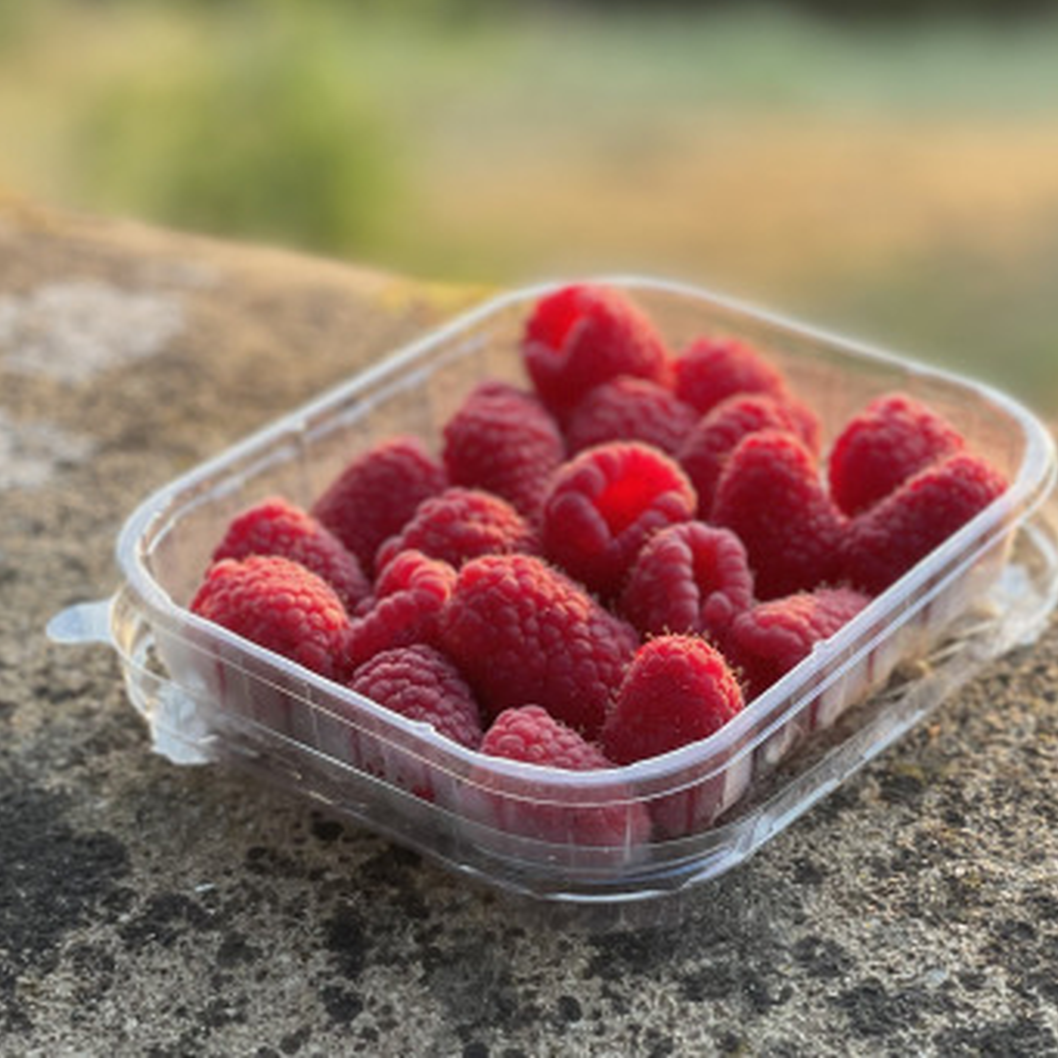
The Euclidean distance from the raspberry at (535, 640) to the pile of raspberries at (597, 547) measures 31 mm.
The distance between the lens and the raspberry at (535, 640) is 441 mm.
Along the camera's viewing axis, the pile of raspberries is 467 mm out.
Judging by eye, the container rim is 436 mm from the camera.
Between the container rim at (777, 693) and the surface at (293, 814), the distance is 81 mm.
The 3D distance between the surface at (23, 780) and the surface at (268, 479) comes to 73 mm.
The camera depth at the surface at (23, 780) is 470 mm.
The distance from the camera to the surface at (268, 479) is 514 mm.
